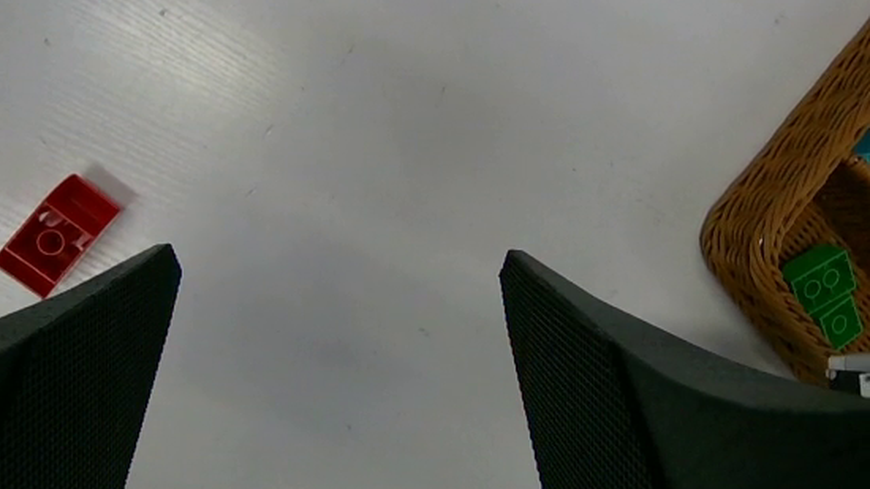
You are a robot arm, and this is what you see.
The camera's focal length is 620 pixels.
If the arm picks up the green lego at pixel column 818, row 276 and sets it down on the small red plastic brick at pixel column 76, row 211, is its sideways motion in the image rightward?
No
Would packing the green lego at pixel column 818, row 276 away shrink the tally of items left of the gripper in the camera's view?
No
